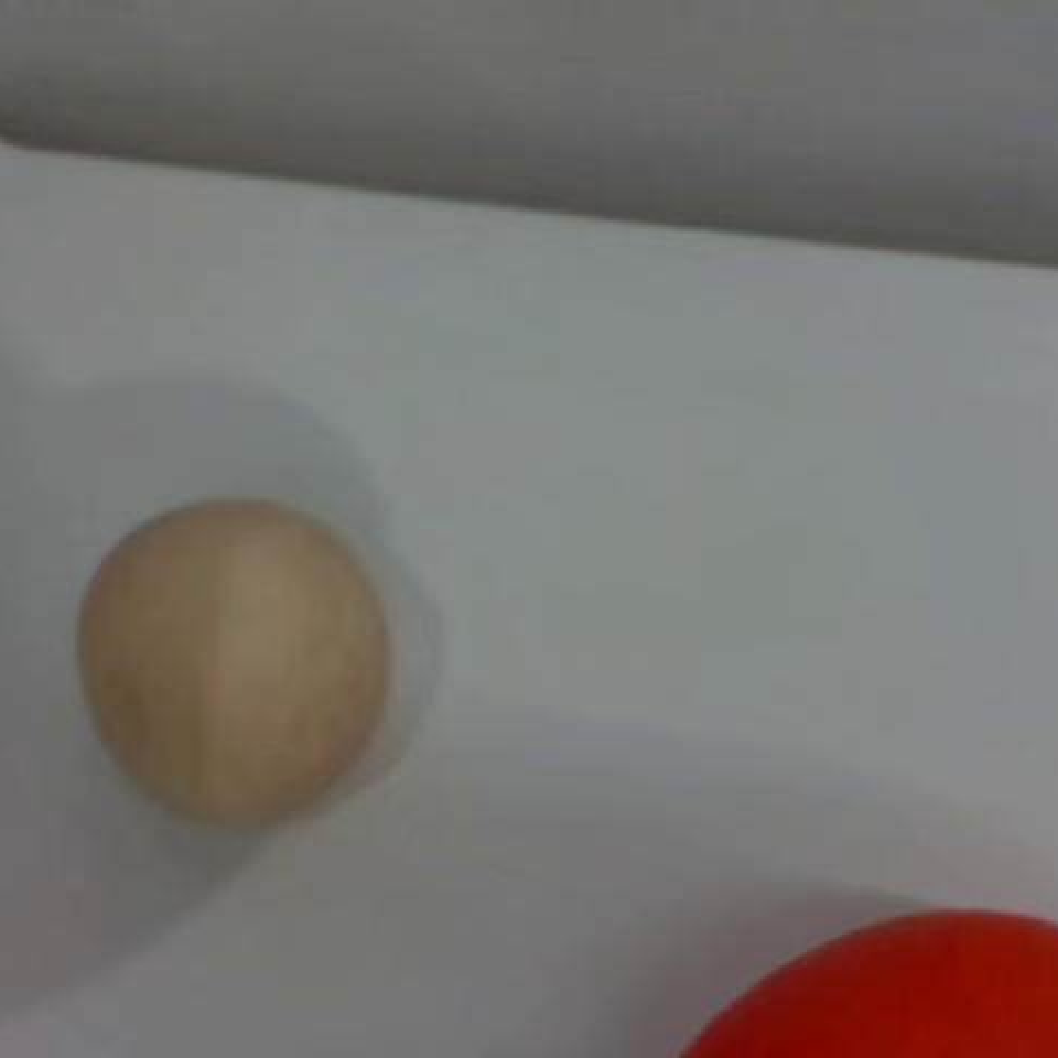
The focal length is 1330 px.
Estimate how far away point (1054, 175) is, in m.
0.327
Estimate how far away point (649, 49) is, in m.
0.339
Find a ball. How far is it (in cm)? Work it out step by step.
Position in the image: (234, 657)
Edge pixels: (236, 501), (236, 827)
Size in pixels = 827 - 501 = 326 px
Physical size: about 5.8 cm
Depth = focal length * physical size / size in pixels = 1330 * 5.8 / 326 = 23.7 cm
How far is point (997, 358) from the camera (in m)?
0.303
